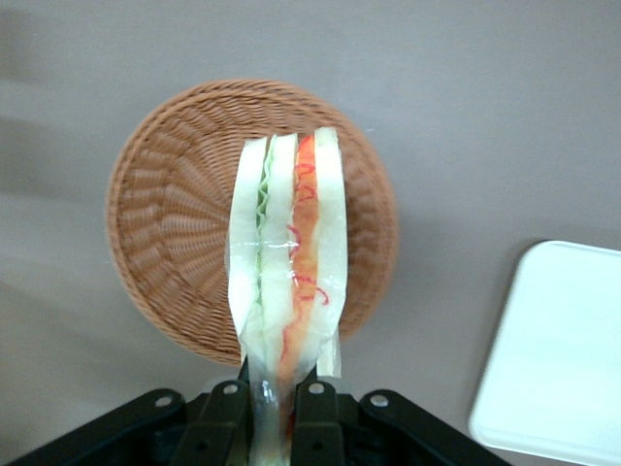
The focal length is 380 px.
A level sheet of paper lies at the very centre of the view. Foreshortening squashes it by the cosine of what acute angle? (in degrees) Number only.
14

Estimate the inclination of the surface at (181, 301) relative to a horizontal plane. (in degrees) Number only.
56

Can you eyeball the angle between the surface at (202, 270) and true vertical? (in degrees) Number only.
87

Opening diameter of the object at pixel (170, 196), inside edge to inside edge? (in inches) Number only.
10.6

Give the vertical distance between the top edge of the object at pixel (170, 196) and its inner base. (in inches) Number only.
2.0

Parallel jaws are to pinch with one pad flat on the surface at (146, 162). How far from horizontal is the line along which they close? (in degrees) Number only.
30

